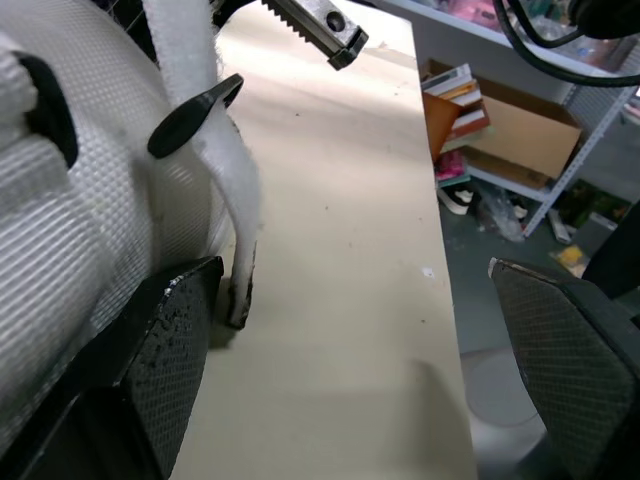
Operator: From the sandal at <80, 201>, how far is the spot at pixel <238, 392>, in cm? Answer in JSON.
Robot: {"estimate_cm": 5.2}
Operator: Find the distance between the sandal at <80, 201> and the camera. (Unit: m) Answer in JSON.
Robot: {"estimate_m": 0.063}
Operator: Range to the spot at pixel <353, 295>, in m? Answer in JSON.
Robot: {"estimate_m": 0.122}
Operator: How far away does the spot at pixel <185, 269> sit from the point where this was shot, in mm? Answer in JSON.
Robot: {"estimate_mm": 81}
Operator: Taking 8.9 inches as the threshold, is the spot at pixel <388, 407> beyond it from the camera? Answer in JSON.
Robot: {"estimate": false}
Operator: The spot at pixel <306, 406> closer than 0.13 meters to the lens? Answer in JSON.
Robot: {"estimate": true}
